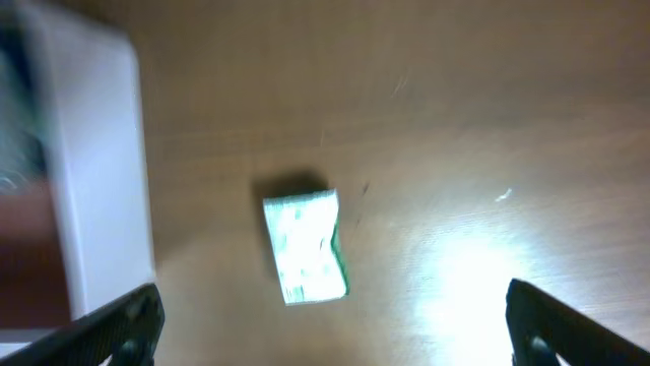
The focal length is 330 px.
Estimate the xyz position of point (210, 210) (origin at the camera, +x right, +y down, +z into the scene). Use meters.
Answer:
(-0.100, 0.026, 0.297)

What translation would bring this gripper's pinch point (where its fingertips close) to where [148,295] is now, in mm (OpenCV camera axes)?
(-47, -4, -6)

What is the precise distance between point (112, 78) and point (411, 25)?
0.238 m

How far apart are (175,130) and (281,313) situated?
195 millimetres

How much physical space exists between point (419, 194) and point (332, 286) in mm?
113

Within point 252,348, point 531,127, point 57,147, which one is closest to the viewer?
point 57,147

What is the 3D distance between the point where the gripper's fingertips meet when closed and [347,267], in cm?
22.1

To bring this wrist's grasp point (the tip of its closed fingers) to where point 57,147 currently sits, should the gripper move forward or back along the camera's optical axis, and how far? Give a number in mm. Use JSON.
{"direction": "forward", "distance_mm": 95}

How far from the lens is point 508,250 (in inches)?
12.31

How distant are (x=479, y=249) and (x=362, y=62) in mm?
204

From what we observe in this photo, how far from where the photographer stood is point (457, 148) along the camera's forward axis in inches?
11.60

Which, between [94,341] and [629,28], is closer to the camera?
[94,341]

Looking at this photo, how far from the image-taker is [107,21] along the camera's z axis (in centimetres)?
26.8

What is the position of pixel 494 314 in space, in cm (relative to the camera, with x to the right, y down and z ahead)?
(17.0, 13.1, 32.4)

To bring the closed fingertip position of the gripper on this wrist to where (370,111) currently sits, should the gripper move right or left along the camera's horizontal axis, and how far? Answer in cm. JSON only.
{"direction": "right", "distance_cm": 4.2}

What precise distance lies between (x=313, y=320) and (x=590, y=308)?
0.909 ft

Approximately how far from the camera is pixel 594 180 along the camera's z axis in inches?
11.95

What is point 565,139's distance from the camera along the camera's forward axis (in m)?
0.296

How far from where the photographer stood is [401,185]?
0.979ft

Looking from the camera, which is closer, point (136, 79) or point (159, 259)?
point (136, 79)

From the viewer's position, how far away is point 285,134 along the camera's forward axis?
288 millimetres

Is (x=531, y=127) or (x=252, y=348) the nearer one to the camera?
(x=531, y=127)

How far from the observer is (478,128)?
292 mm

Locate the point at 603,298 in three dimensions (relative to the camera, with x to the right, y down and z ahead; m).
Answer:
(0.280, 0.116, 0.325)

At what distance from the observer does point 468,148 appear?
29.5 cm

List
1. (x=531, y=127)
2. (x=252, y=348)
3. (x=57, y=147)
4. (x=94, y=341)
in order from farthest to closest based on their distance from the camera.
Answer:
(x=252, y=348) > (x=531, y=127) > (x=57, y=147) > (x=94, y=341)
